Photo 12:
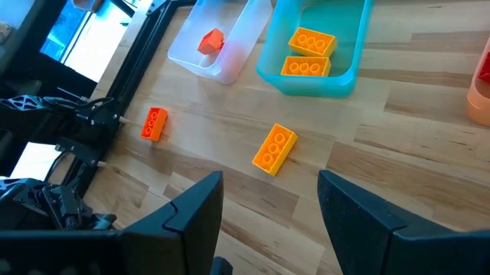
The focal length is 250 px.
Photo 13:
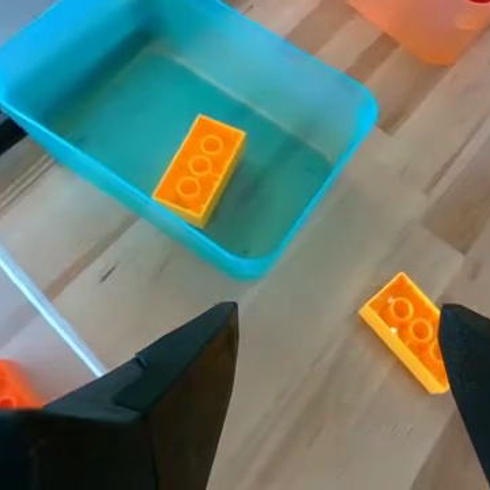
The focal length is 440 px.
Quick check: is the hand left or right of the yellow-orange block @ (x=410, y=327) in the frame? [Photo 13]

Left

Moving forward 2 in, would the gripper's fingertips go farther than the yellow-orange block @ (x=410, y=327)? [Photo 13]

No

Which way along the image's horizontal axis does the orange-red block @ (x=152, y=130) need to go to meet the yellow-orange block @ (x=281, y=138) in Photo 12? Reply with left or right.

Right

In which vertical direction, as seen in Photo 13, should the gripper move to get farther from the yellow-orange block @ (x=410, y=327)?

Up

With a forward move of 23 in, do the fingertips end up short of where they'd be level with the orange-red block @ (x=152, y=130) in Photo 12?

No

